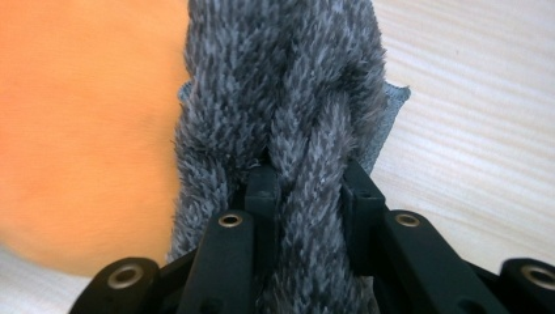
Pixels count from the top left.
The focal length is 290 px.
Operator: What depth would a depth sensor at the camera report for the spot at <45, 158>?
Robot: Approximately 17.3 cm.
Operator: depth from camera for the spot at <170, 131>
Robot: 18.1 cm, roughly.
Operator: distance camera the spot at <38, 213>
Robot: That's 16.1 cm.
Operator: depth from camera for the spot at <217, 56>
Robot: Close to 8.5 cm.
